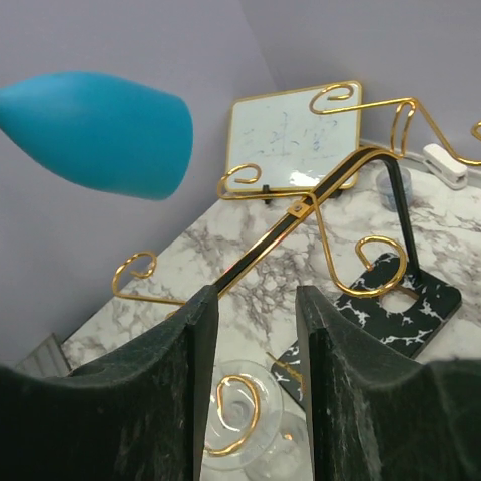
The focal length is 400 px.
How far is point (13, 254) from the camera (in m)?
0.715
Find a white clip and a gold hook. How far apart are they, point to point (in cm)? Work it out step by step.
White clip: pixel (439, 162), depth ≈ 68.5 cm
Gold hook: pixel (415, 104), depth ≈ 67.1 cm
Gap in the image plane ≈ 10.7 cm
Depth gap = 68.5 - 67.1 = 1.4 cm
Total distance = √(gap in the image plane² + depth gap²) = √(10.7² + 1.4²) = 10.8 cm
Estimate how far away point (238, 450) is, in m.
0.527
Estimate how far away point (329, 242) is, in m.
0.707
